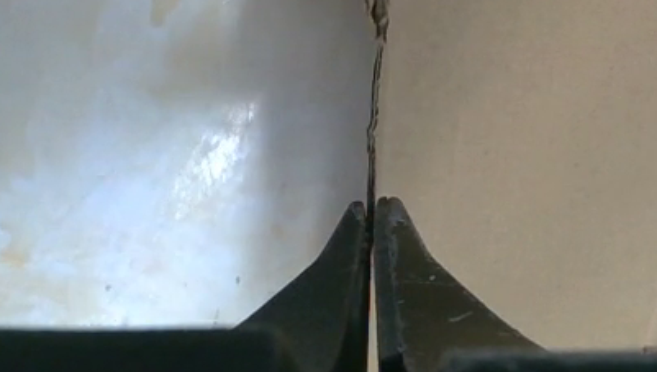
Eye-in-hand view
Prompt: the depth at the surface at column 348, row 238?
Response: About 0.121 m

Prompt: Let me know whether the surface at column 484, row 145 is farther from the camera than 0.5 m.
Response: No

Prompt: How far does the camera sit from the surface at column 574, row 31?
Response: About 0.193 m

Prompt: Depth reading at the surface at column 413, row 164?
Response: About 0.196 m

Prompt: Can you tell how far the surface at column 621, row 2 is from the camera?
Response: About 0.193 m

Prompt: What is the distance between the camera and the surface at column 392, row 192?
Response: About 0.197 m

